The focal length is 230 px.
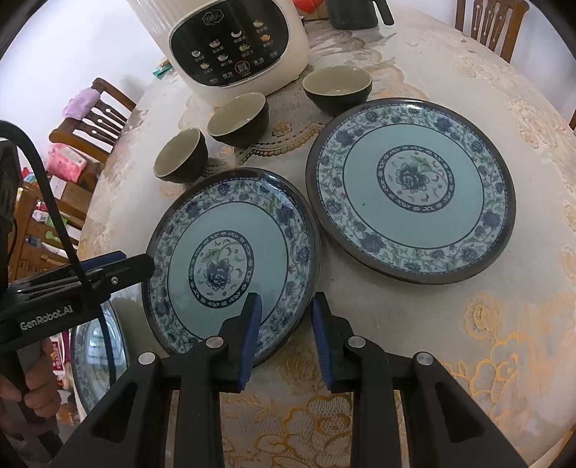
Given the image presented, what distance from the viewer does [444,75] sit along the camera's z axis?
17.0 cm

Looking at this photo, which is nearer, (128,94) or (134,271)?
(134,271)

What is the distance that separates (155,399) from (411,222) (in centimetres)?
15.1

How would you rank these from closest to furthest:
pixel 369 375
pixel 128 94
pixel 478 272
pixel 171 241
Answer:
pixel 369 375, pixel 478 272, pixel 171 241, pixel 128 94

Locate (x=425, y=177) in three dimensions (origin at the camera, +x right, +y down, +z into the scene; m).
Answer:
(0.093, -0.039, 0.131)

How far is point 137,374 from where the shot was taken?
0.052 m

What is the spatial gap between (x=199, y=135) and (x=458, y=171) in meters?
0.214

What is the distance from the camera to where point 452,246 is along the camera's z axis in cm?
10.9

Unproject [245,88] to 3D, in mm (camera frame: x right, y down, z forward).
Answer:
(-45, -155, 202)

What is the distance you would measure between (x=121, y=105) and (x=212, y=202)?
43.30 inches

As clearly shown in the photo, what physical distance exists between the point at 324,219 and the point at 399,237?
0.047 metres

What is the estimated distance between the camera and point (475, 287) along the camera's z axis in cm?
10.0

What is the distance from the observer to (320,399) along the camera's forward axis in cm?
10.5

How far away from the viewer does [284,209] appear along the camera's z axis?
0.150 metres

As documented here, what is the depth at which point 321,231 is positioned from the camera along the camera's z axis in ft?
0.477

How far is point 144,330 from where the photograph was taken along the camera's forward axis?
0.535ft

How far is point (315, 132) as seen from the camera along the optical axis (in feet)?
0.601

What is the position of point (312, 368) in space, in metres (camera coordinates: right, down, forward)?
(0.014, 0.078, 0.115)

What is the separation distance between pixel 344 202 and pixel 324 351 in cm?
9.3

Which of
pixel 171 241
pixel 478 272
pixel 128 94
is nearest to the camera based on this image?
pixel 478 272

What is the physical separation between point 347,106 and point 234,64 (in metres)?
0.119

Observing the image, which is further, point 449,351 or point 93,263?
point 93,263

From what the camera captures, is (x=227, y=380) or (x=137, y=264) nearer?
(x=227, y=380)
